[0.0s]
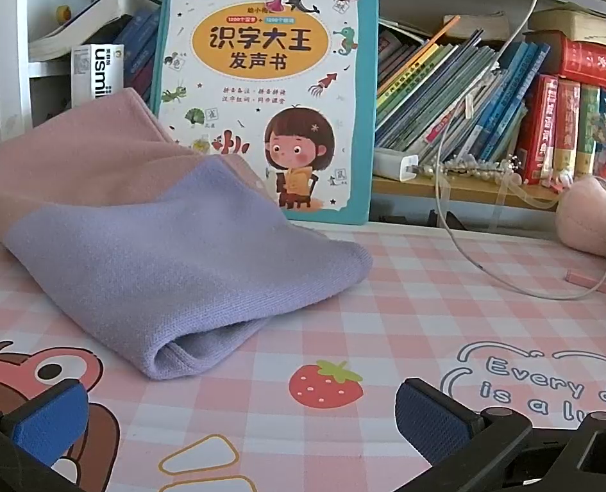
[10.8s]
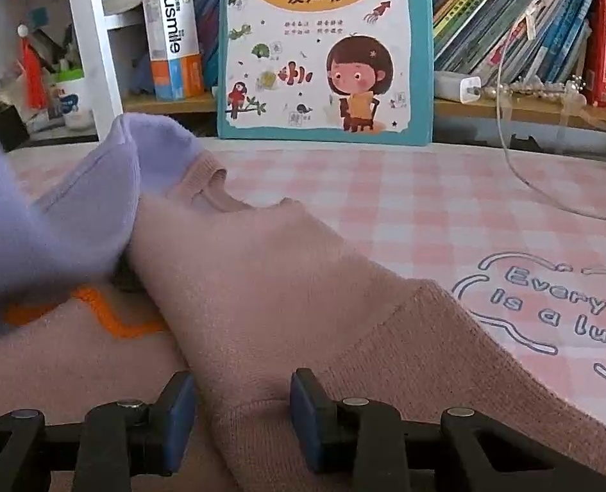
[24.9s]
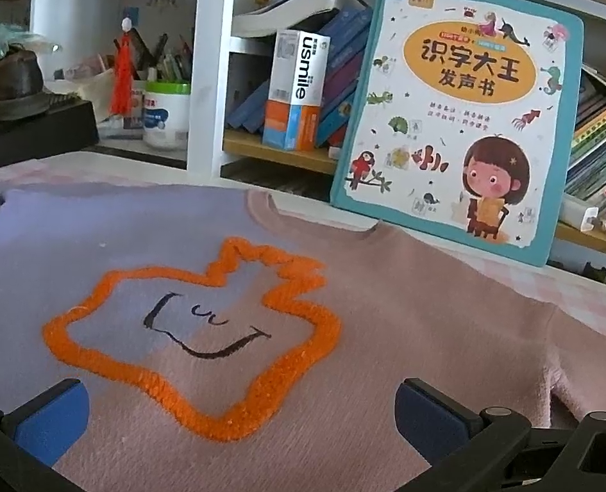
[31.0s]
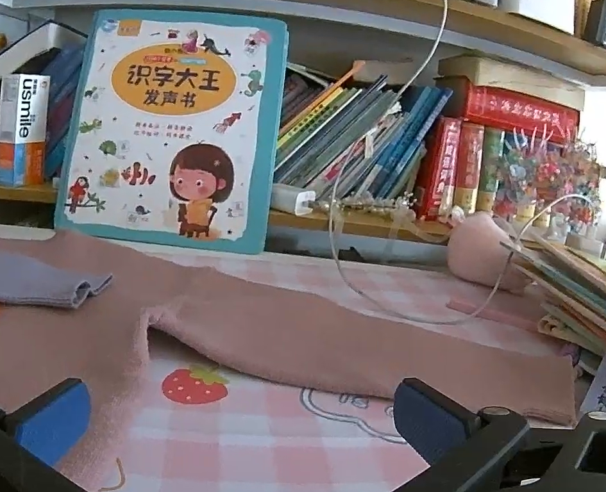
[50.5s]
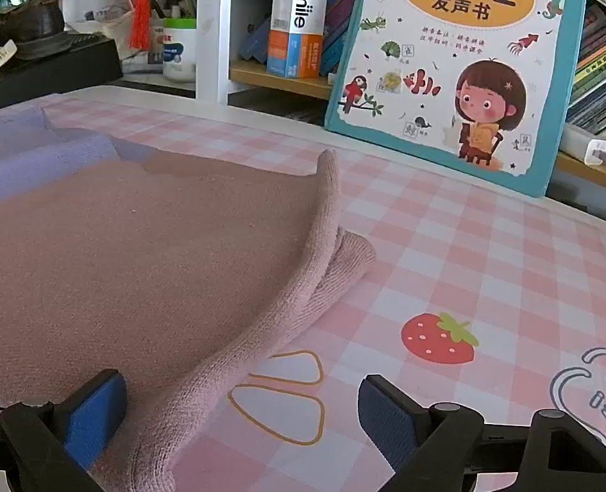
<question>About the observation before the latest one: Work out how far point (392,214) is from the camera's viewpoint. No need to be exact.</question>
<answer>Point (392,214) appears at a camera distance of 596 millimeters.</answer>
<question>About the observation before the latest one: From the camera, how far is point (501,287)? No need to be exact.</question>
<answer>The range from the camera to point (501,287) is 503 millimeters.</answer>
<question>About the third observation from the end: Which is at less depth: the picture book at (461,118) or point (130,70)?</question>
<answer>Comparing the picture book at (461,118) with point (130,70), the nearer to the camera is the picture book at (461,118).</answer>
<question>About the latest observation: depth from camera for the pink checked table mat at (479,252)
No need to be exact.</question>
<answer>Measured from the camera, the pink checked table mat at (479,252) is 310 millimeters away.</answer>
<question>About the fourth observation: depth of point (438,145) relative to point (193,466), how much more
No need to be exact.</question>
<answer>The difference in camera distance, point (438,145) minus point (193,466), is 418 millimeters.</answer>
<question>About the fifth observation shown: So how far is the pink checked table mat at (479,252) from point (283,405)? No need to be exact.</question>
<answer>The 3D distance between the pink checked table mat at (479,252) and point (283,405) comes to 192 millimeters.</answer>
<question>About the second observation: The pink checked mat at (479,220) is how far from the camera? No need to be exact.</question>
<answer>The camera depth at the pink checked mat at (479,220) is 332 millimeters.</answer>
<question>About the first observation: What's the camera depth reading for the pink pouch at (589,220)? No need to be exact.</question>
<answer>The range from the camera to the pink pouch at (589,220) is 446 millimeters.</answer>
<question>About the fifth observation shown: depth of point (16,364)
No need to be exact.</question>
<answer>The distance from the camera to point (16,364) comes out to 145 millimeters.</answer>
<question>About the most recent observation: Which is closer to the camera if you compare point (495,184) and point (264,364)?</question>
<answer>Checking point (495,184) against point (264,364), the one with less depth is point (264,364).</answer>
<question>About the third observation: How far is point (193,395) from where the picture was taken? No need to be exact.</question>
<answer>The z-distance from the camera to point (193,395) is 200 millimeters.</answer>
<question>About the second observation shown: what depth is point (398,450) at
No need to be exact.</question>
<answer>The distance between the lens and point (398,450) is 75 millimeters.</answer>
